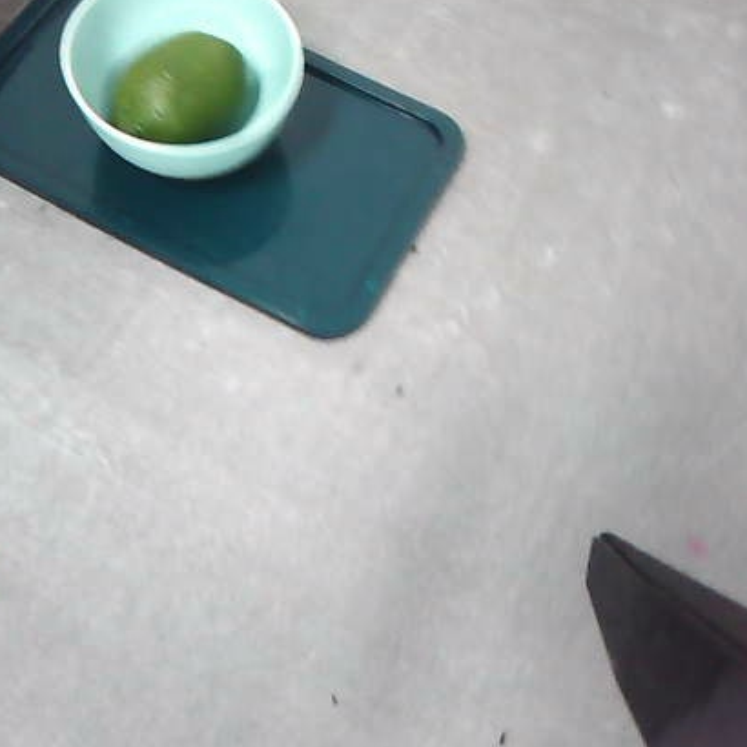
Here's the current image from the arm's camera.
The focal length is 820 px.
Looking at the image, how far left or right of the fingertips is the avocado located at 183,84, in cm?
5.2 cm left, approximately.
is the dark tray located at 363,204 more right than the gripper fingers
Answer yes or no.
yes
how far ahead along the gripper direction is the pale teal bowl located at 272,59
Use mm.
363 mm along the approach axis.
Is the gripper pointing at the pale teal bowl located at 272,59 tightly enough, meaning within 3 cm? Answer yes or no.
no
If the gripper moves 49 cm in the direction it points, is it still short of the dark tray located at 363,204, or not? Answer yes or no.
no
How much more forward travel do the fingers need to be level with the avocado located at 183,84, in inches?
13.0 in or so.
